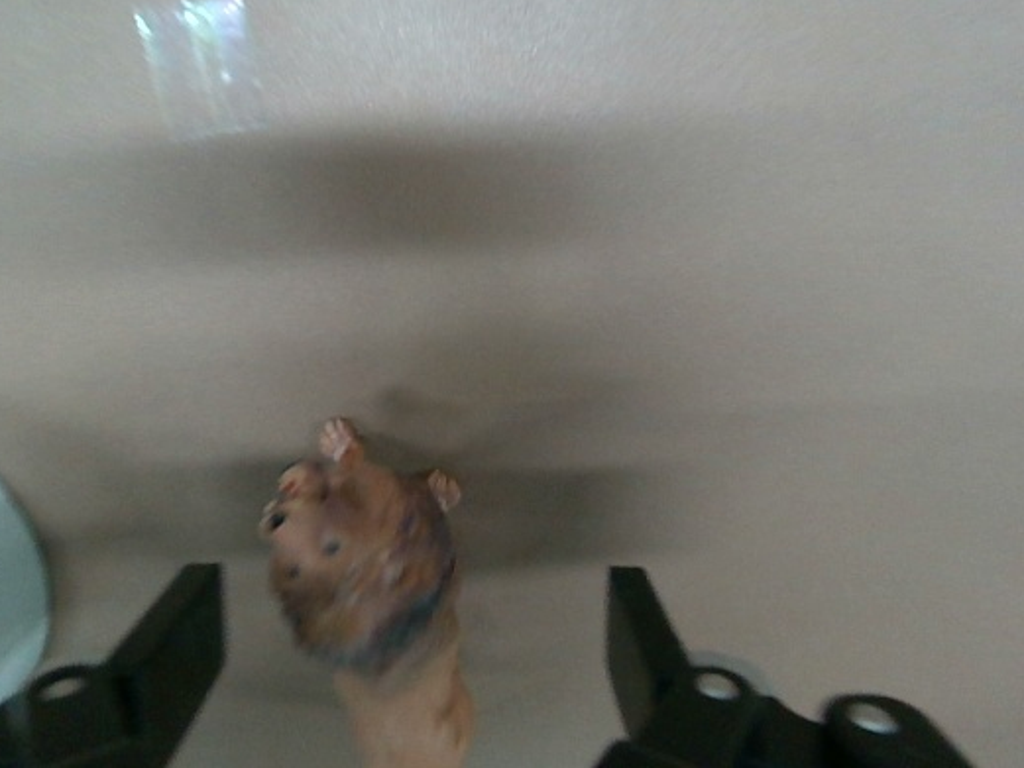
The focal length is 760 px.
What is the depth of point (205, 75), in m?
0.172
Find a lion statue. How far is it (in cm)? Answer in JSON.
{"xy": [364, 580], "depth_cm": 12.9}
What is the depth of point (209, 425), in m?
0.195
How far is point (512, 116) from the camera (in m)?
0.178
